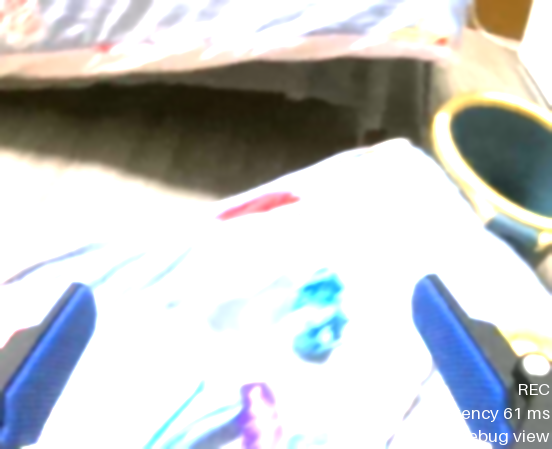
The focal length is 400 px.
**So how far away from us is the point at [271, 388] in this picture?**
10.9 inches

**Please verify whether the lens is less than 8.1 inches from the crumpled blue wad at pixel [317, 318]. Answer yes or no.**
no

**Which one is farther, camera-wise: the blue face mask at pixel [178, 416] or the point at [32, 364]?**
the blue face mask at pixel [178, 416]

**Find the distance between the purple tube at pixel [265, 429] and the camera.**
9.9 inches

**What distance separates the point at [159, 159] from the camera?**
30.4 inches

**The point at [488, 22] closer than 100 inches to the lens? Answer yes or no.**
yes

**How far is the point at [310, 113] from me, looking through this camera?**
34.5 inches

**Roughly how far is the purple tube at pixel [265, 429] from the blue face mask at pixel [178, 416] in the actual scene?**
2.4 inches

